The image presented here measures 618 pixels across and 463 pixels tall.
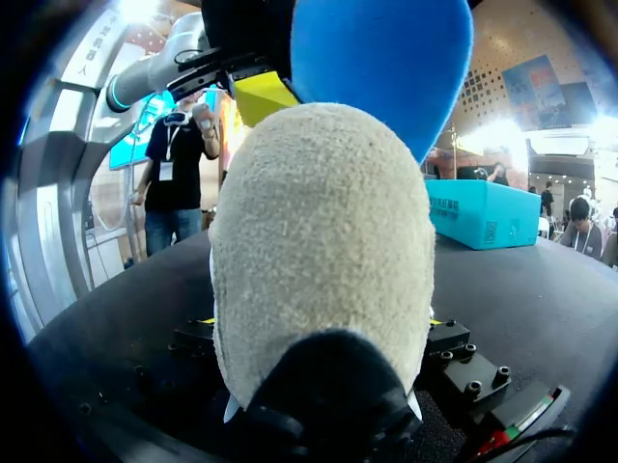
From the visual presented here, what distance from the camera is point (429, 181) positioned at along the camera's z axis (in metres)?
0.51

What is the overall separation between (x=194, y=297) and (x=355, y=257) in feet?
0.69

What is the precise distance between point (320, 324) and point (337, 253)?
16 millimetres

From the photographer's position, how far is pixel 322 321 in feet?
0.13

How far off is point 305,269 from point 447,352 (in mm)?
65

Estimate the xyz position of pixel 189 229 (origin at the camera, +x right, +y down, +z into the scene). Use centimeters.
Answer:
(-74.8, -4.6, 96.7)

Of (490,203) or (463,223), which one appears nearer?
(490,203)

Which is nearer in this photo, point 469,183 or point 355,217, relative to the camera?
point 355,217

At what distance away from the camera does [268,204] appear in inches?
1.80

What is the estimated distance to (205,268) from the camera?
258 millimetres

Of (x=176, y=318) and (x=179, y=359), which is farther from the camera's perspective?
(x=176, y=318)

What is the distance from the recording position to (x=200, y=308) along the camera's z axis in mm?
163

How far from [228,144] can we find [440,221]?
4.77 metres

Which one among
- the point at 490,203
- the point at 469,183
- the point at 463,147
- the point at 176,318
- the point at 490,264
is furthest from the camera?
the point at 463,147

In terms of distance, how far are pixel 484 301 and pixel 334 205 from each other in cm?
22.4

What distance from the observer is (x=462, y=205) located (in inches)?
14.60

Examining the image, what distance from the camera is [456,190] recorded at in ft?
1.27

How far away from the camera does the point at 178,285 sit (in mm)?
200

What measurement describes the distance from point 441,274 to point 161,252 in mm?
492

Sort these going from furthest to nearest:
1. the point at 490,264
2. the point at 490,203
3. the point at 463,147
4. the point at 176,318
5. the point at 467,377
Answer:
the point at 463,147, the point at 490,203, the point at 490,264, the point at 176,318, the point at 467,377

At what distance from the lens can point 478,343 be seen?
108 mm

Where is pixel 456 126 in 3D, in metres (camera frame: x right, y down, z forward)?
(3.954, -3.280, 4.407)

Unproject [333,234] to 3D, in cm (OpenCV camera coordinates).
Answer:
(0.2, -0.1, 4.4)
